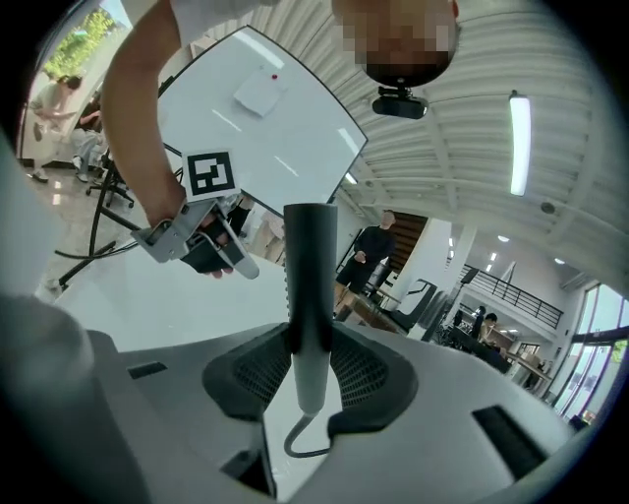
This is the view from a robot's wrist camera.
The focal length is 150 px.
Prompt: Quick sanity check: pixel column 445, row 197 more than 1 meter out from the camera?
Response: Yes.

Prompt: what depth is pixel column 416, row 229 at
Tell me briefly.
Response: Estimated at 3.50 meters.

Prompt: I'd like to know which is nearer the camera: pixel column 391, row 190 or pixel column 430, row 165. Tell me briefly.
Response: Pixel column 430, row 165, by the look of it.

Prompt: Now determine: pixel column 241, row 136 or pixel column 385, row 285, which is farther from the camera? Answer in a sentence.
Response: Pixel column 385, row 285 is the more distant one.

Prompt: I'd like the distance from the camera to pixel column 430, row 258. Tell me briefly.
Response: 3.20 meters or so.

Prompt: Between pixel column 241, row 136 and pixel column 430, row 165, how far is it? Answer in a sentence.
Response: They're about 2.82 meters apart.

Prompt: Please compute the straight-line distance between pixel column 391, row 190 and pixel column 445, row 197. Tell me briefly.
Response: Estimated: 1.32 meters.

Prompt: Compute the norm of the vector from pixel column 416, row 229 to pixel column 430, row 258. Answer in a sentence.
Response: It's about 0.85 meters.

